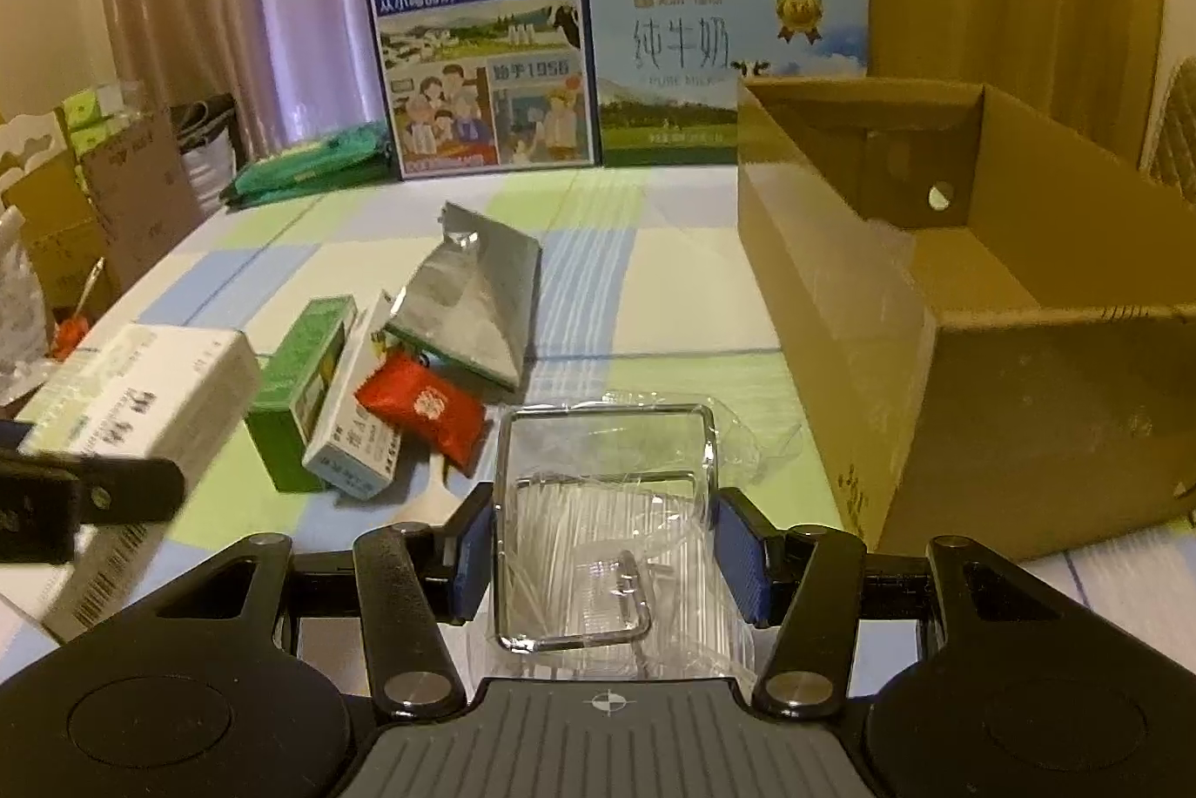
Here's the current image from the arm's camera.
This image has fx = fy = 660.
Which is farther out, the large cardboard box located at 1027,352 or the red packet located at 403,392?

the red packet

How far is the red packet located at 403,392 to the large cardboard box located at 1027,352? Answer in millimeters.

275 mm

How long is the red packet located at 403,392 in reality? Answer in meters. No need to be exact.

0.06 m

